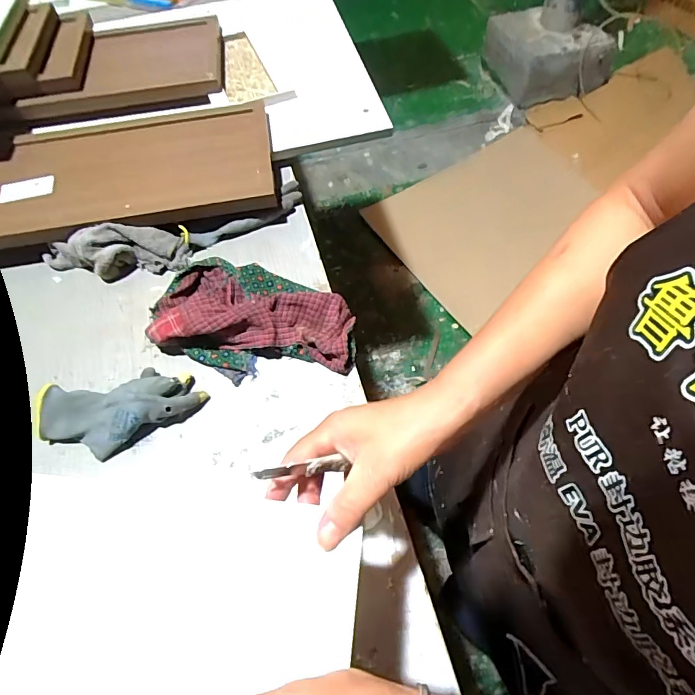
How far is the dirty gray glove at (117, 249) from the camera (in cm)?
62.4
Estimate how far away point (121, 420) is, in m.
0.495
